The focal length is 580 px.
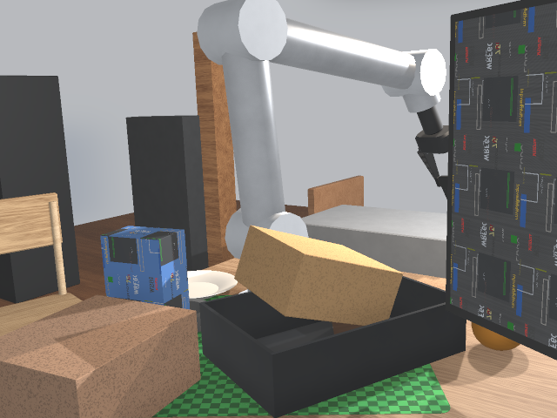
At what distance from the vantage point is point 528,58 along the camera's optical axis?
571mm

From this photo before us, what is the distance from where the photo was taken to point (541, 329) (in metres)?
0.594

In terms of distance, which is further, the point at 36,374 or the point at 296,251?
the point at 296,251

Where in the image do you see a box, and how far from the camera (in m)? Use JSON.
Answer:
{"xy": [87, 362], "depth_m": 0.577}

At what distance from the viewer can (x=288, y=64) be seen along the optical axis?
35.37 inches

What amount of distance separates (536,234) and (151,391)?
44.5cm

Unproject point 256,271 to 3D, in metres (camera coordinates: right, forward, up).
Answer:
(-0.028, 0.722, -0.078)

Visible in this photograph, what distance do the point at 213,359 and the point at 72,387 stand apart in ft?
0.824

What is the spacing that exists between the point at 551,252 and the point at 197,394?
0.428 metres

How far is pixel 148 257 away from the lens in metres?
0.770

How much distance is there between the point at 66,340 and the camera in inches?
25.00

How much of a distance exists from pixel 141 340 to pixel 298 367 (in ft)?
0.572

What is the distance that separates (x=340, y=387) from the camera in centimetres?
67.5

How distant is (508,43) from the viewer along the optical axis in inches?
23.27

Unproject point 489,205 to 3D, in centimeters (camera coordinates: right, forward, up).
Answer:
(23.5, 64.0, 0.4)

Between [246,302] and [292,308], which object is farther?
[246,302]

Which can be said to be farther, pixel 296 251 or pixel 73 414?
pixel 296 251

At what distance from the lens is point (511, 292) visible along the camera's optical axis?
2.053 feet
